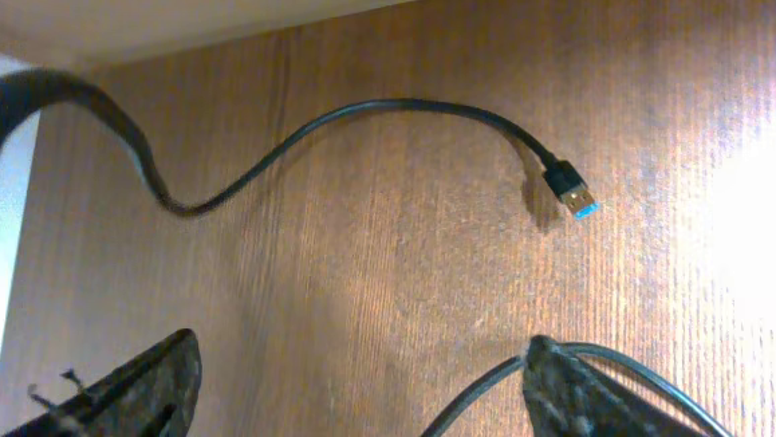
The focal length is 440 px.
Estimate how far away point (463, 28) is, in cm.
28.7
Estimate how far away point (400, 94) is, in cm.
30.4
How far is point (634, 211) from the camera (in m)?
0.225
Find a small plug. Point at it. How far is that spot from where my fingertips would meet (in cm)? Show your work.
Where the fingertips would meet: pixel (365, 354), depth ≈ 9.5 cm
Small plug: pixel (564, 181), depth ≈ 22.8 cm
Ahead = object depth − fingertip depth = 22.8 − 9.5 = 13.3 cm
Right of the fingertips ≈ 10.5 cm
Down from the fingertips ≈ -4.2 cm
Distance = √(ahead² + right² + down²) = √(13.3² + 10.5² + (-4.2)²) = 17.5 cm
